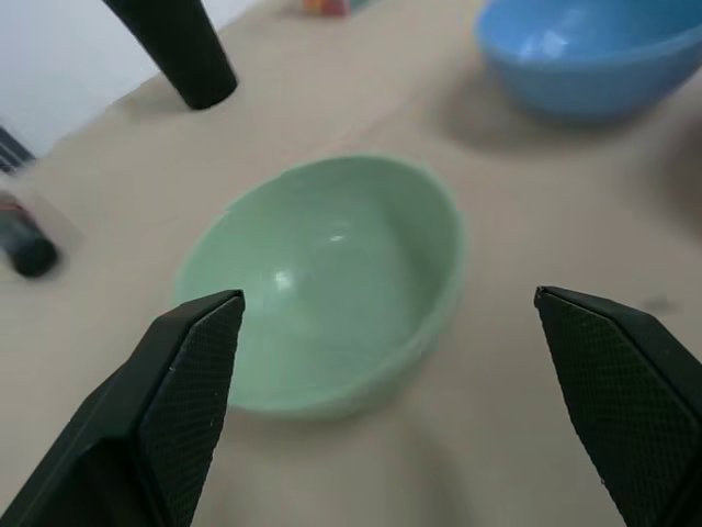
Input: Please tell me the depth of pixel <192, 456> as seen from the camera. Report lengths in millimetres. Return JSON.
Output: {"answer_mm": 68}
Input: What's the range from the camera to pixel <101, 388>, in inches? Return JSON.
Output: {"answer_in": 2.5}
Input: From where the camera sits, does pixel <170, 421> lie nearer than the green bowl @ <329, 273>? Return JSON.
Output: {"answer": true}
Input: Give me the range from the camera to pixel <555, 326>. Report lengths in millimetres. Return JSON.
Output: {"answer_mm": 95}
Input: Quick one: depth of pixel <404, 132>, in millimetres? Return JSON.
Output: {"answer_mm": 325}
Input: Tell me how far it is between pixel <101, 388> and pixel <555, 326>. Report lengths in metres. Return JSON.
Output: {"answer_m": 0.088}
